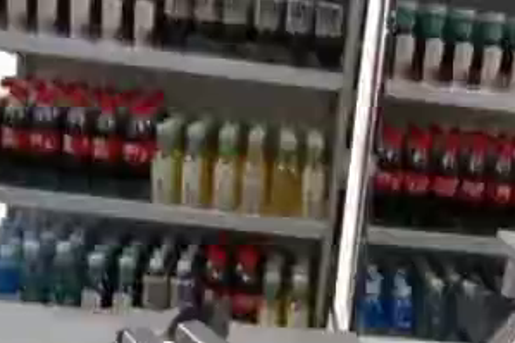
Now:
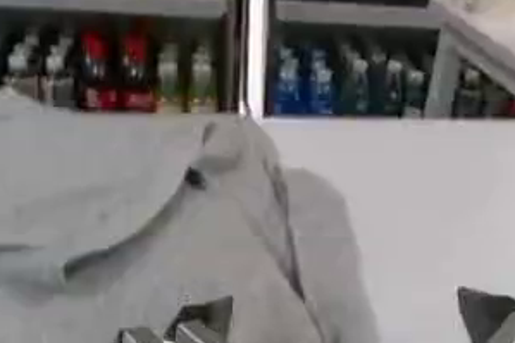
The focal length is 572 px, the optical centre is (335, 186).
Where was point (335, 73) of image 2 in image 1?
[414, 289]
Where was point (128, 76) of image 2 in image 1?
[240, 281]
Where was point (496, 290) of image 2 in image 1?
out of view
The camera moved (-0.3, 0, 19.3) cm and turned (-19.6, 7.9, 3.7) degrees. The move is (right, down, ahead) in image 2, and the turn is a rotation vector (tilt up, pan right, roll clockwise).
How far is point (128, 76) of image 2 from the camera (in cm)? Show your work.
Match in image 1: (240, 281)
Lens distortion: small
Without the rotation = (240, 281) rotated by (19.6, -7.9, -3.7) degrees = (156, 92)
Disparity in x = 156 - 128 = 28 px
Pixels from centre = 156 - 335 = -179 px
Depth = (focal length * move right - pixels from centre * move ahead) / disparity = (572 * (-0.3) - (-179) * 19.3) / 28 = (-171.6 - (-3454.7)) / 28 = 3283.1 / 28 = 117.3 cm
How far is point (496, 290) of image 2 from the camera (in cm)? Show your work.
Match in image 1: out of view, so can't triangulate
Depth ≈ 32.0 cm
